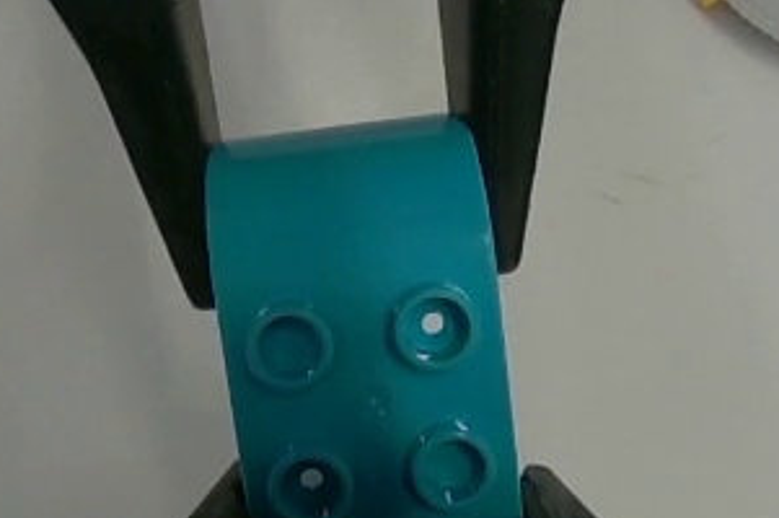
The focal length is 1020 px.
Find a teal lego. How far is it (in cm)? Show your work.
Location: (353, 239)
Edges: (229, 385), (504, 347)
Apparent span = sqrt((504 - 229)^2 + (385 - 347)^2) = 278 px
Physical span ≈ 3.1 cm
Distance from the camera = focal length * physical span / apparent span = 1020 * 3.1 / 278 = 11.4 cm
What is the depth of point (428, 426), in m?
0.114
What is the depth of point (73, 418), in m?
0.303
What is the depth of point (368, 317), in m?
0.112
